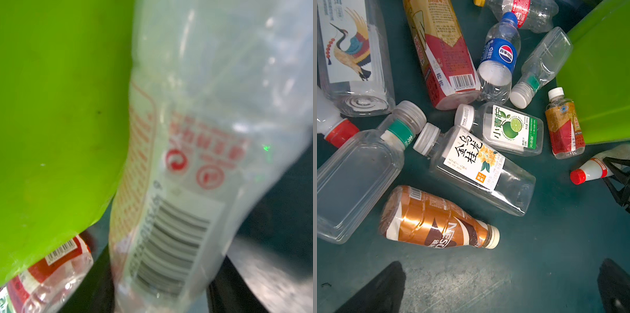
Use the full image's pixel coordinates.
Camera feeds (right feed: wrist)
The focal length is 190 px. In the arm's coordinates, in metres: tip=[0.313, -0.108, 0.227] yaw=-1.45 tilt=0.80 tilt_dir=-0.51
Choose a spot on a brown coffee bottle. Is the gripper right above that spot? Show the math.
Brown coffee bottle: pixel (434, 221)
Spot straight below the gripper: (430, 217)
Gap right in the picture ≈ 0.006 m
Gap up in the picture ≈ -0.004 m
Picture right, in the arm's axes = (cos(yaw), sin(yaw)) = (cos(-1.45), sin(-1.45)) = (0.121, -0.993)
Picture up, in the arm's axes = (-sin(yaw), cos(yaw)) = (0.993, 0.121)
Move = gap right × picture right + gap up × picture up = 0.006 × (0.121, -0.993) + (-0.004) × (0.993, 0.121) = (-0.003, -0.006) m
New position = tip + move = (0.313, -0.108) + (-0.003, -0.006) = (0.310, -0.114) m
Distance to move = √((-0.003)² + (-0.006)²) = 0.007 m
Lined up (within 0.02 m)? 0.007 < 0.02, so yes
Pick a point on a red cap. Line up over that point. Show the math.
Red cap: pixel (577, 176)
Spot straight below the gripper: (430, 217)
Gap right in the picture ≈ 0.304 m
Gap up in the picture ≈ 0.047 m
Picture right, in the arm's axes = (cos(yaw), sin(yaw)) = (cos(-1.45), sin(-1.45)) = (0.121, -0.993)
Picture up, in the arm's axes = (-sin(yaw), cos(yaw)) = (0.993, 0.121)
Move = gap right × picture right + gap up × picture up = 0.304 × (0.121, -0.993) + 0.047 × (0.993, 0.121) = (0.083, -0.296) m
New position = tip + move = (0.313, -0.108) + (0.083, -0.296) = (0.396, -0.404) m
Distance to move = √(0.083² + (-0.296)²) = 0.307 m
Already lined up (within 0.02 m)? 0.307 ≥ 0.02, so no
